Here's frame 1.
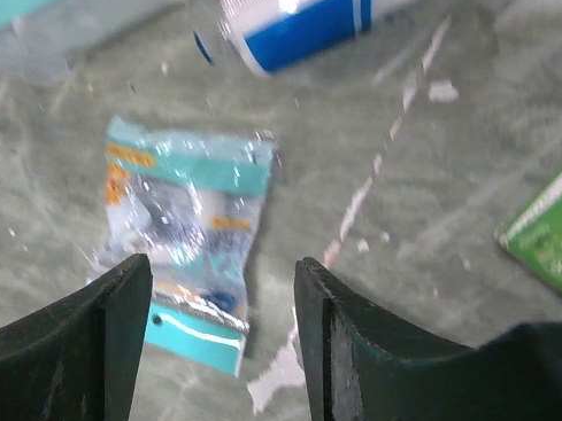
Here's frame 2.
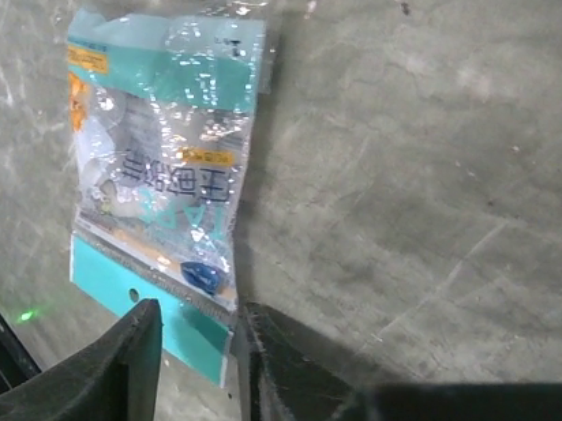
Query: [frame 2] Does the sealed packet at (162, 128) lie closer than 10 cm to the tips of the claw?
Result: Yes
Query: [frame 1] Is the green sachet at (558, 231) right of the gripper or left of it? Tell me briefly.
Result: Right, that's it.
